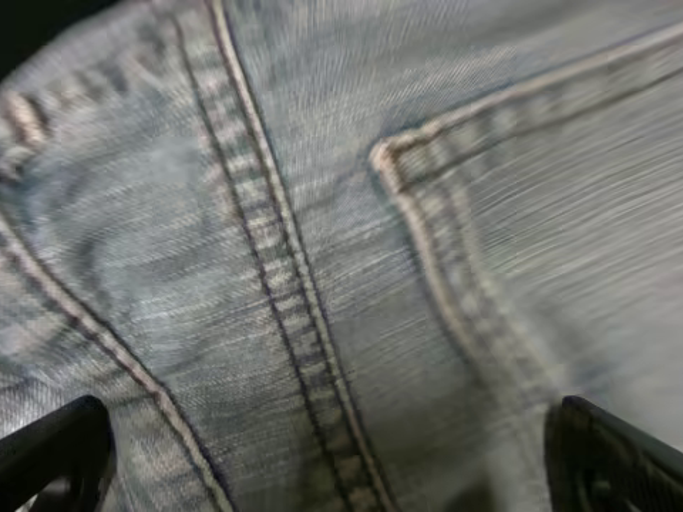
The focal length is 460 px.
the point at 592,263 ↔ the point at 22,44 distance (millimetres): 180
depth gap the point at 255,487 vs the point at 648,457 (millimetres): 38
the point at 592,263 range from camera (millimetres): 106
